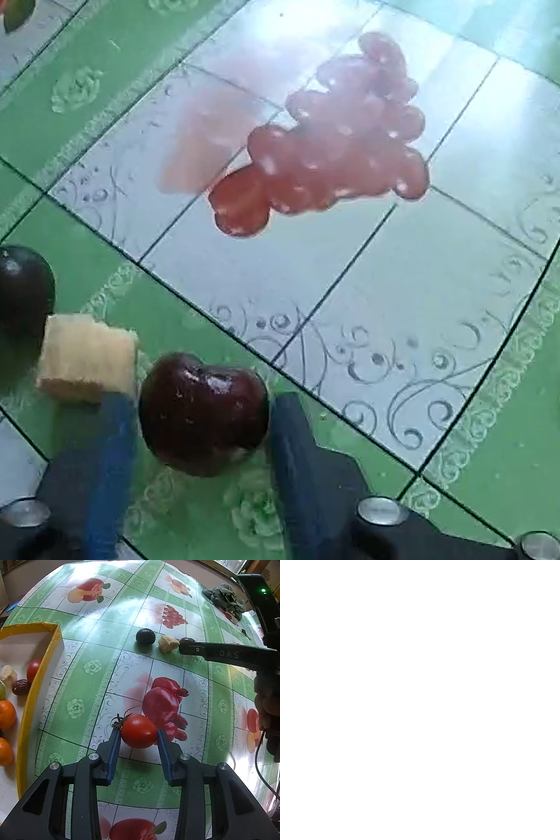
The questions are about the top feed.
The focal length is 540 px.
Given the dark plum at x=6, y=287 and the dark red cherry at x=203, y=411, return the one closer to the camera.
[A] the dark plum
[B] the dark red cherry
B
Given the spot at x=399, y=10 and the pale fruit chunk at x=89, y=356, return the one closer to the camera.
[A] the pale fruit chunk at x=89, y=356
[B] the spot at x=399, y=10
A
Given the spot at x=227, y=317 and the spot at x=206, y=158, return the one closer to the camera.
[A] the spot at x=206, y=158
[B] the spot at x=227, y=317
B
Report the depth value at the spot at x=294, y=330.
[A] 14.1 cm
[B] 23.8 cm
[C] 8.4 cm
[D] 40.1 cm
A
